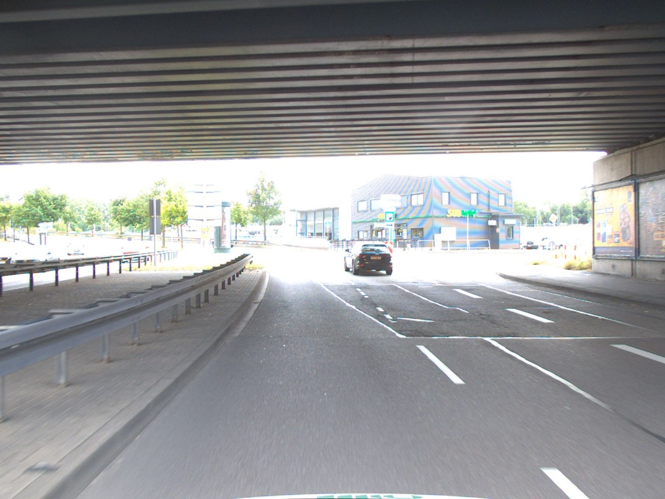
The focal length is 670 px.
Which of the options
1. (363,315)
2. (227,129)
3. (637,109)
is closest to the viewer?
(363,315)

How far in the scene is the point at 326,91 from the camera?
17149mm

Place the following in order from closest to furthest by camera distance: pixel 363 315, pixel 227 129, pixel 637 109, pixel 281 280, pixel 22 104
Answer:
1. pixel 363 315
2. pixel 22 104
3. pixel 637 109
4. pixel 227 129
5. pixel 281 280

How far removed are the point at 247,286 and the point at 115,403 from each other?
14931mm

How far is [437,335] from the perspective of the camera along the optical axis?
38.4ft

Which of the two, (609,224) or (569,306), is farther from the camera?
(609,224)

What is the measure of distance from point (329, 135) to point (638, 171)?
11572mm

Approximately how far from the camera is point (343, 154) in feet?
96.7

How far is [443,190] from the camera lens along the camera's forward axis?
69.3m

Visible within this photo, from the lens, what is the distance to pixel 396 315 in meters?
14.7

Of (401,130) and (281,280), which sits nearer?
(401,130)

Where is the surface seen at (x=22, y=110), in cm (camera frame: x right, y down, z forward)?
(-884, -378, 1914)

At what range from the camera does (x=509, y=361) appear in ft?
30.0

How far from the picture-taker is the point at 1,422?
5231 millimetres

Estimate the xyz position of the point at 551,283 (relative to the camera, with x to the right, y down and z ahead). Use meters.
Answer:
(7.67, 1.13, 23.46)

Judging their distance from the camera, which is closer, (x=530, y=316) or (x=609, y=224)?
(x=530, y=316)

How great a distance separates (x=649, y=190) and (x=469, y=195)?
46690 millimetres

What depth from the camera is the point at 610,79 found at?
53.8 feet

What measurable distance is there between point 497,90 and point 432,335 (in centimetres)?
797

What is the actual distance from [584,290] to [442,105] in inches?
285

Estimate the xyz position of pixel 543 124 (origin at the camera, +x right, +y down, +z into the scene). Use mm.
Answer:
(7130, -4005, 22586)

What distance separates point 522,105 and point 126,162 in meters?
19.1

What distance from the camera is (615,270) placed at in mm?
26814
